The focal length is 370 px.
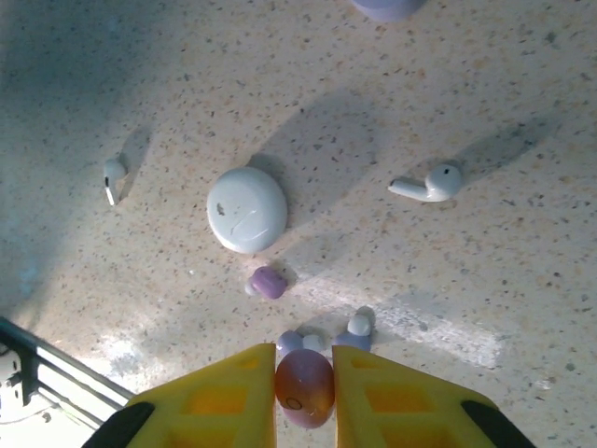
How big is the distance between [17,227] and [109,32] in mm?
208

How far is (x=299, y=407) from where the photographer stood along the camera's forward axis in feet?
0.28

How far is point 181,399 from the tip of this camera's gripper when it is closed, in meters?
0.04

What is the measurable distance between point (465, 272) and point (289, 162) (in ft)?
0.35

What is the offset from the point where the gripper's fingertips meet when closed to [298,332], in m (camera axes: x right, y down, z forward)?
(-0.002, 0.030, 0.131)

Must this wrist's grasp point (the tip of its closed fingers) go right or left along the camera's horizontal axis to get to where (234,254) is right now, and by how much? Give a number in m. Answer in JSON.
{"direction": "left", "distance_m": 0.043}

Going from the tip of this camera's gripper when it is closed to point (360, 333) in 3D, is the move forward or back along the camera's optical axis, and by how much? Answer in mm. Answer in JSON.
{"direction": "forward", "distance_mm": 104}

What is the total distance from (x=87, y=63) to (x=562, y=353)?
0.34 meters

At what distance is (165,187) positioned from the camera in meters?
0.25

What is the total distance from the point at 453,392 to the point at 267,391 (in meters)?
0.03

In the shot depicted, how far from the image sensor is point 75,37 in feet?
0.85

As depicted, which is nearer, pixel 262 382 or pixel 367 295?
pixel 262 382

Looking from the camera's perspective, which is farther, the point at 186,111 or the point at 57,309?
the point at 57,309

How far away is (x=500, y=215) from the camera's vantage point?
0.17 metres

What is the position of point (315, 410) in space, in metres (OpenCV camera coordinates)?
(0.004, 0.043, 0.085)

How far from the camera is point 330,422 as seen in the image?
22.7 cm

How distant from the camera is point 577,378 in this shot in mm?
165

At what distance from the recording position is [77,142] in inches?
10.96

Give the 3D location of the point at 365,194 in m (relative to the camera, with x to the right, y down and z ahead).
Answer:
(0.034, -0.017, 0.191)

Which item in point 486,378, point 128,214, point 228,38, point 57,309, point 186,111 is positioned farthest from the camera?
point 57,309

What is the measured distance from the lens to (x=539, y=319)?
16.7 cm

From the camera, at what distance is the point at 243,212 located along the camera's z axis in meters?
0.20

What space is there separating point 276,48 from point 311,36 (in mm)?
21

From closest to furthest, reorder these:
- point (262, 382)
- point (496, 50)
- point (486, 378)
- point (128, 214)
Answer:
point (262, 382) → point (496, 50) → point (486, 378) → point (128, 214)

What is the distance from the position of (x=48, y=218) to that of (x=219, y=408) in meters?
0.32

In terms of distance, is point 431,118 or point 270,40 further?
point 270,40

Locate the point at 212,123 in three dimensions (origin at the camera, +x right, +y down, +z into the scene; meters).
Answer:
(-0.054, -0.064, 0.224)
